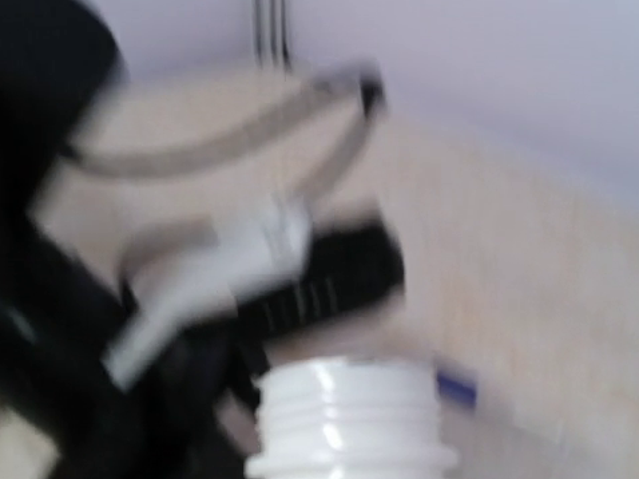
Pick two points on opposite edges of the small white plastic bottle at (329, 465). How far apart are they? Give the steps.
Actual size ≈ 2.7 cm
Endpoints: (247, 465), (453, 465)
Apparent size = 453 - 247 = 206 px
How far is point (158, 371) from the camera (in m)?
0.21
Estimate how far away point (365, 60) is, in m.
0.81
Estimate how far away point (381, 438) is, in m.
0.08
